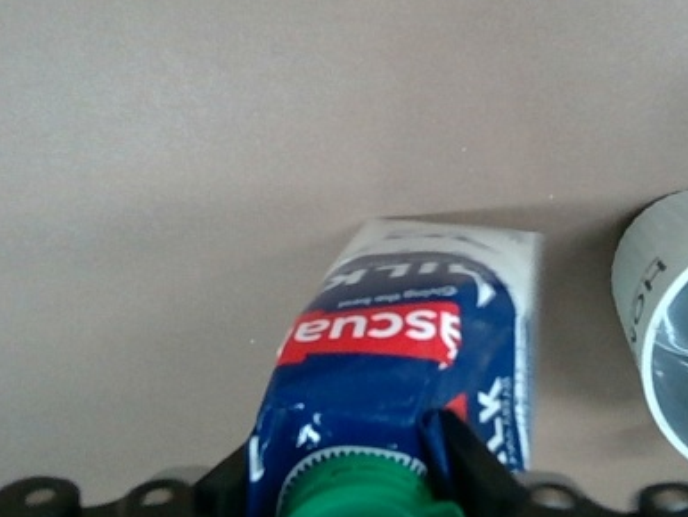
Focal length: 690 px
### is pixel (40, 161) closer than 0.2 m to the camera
no

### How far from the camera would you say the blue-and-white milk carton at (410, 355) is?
0.152 m

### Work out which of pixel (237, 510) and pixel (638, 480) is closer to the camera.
pixel (237, 510)

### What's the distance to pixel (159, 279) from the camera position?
0.344 m

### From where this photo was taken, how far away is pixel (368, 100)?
0.297 m

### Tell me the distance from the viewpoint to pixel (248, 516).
0.117 m

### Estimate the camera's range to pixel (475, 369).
0.165 m

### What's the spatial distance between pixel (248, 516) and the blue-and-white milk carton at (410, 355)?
0.050 m

